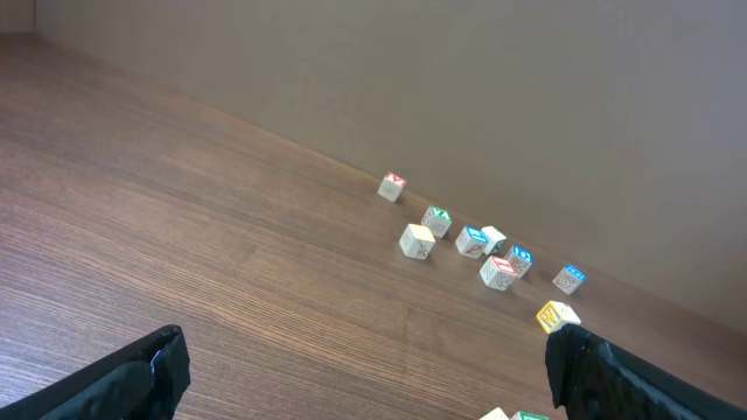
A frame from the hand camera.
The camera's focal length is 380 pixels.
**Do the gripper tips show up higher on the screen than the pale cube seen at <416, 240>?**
No.

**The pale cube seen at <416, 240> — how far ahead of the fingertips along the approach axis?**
Estimated 32.6 cm.

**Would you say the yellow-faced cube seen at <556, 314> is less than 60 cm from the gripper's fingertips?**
Yes

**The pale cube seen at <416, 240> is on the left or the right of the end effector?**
right

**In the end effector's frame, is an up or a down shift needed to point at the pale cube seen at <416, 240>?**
For pointing at the pale cube seen at <416, 240>, the required vertical shift in the gripper frame is down.

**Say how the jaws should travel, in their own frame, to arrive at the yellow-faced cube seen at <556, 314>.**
It's 21.6 cm right, 23.4 cm down and 27.6 cm forward in the gripper's frame.

